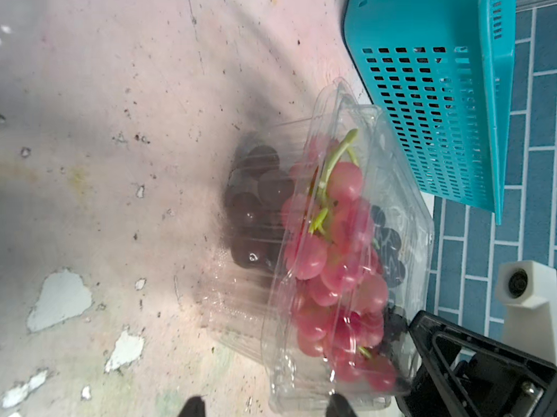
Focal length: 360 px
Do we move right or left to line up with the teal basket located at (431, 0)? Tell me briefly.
Should be right.

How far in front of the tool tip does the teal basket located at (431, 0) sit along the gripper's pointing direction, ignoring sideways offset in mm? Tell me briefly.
Around 196mm forward.

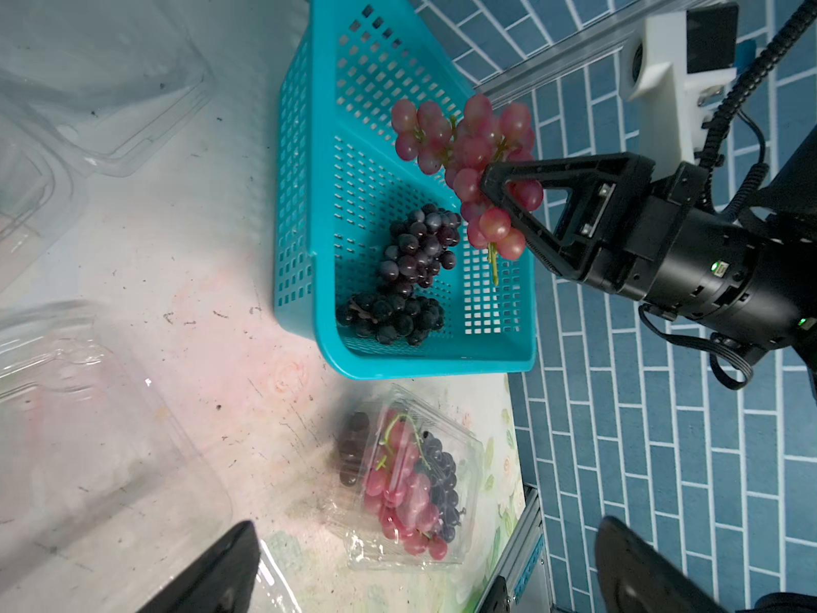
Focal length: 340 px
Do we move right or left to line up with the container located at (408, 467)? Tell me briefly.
Should be left.

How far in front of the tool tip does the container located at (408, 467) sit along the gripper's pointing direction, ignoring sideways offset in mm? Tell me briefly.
Around 144mm forward.

